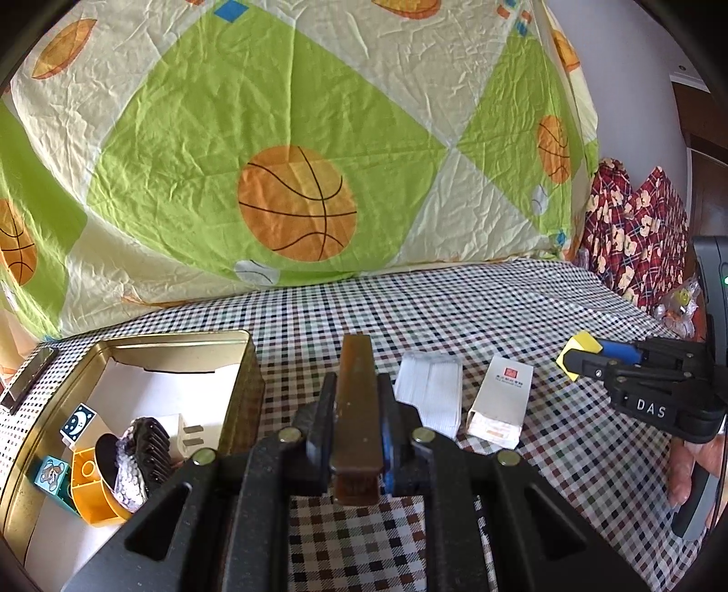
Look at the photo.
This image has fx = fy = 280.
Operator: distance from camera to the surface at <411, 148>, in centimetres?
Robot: Roughly 33.8 centimetres.
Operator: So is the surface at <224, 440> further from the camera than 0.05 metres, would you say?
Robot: Yes.
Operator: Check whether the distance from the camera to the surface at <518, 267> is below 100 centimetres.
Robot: Yes.
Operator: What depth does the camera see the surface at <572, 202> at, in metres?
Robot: Roughly 0.513 metres.
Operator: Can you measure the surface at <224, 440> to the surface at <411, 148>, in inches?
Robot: Roughly 15.6 inches.
